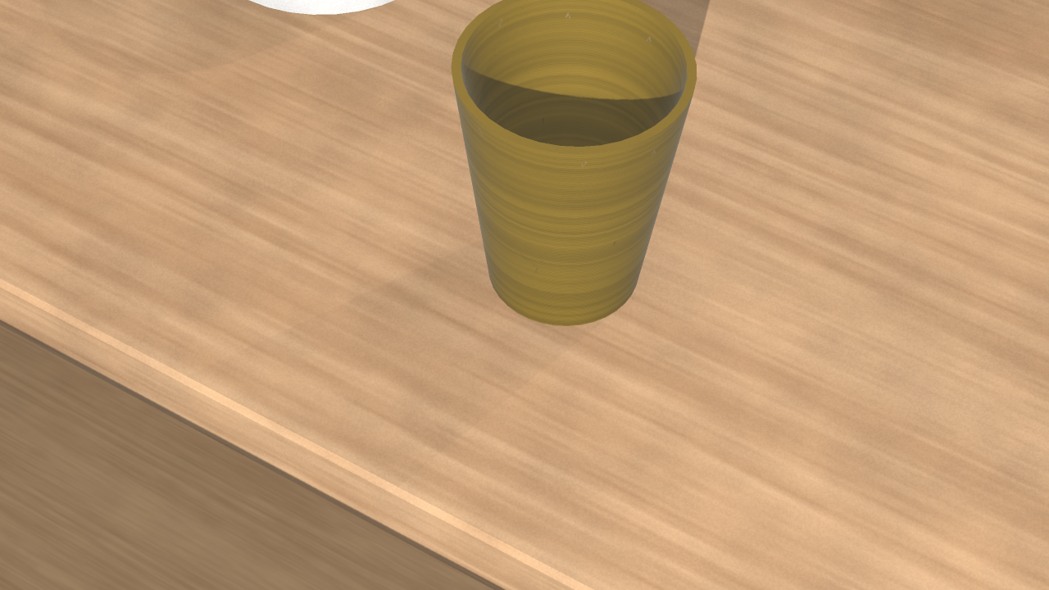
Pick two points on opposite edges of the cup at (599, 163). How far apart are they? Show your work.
Physical size ≈ 6.3 cm
Endpoints: (468, 163), (672, 163)
Size in the image = 672 - 468 = 204 px
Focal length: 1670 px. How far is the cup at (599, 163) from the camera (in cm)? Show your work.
Distance from the camera = focal length · physical size / size in the image = 1670 · 6.3 / 204 = 51.6 cm
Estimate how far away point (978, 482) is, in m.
0.53
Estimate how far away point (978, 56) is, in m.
0.66
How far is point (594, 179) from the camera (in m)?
0.50
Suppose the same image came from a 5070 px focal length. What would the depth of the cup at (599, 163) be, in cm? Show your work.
Distance from the camera = focal length · physical size / size in the image = 5070 · 6.3 / 204 = 156.6 cm
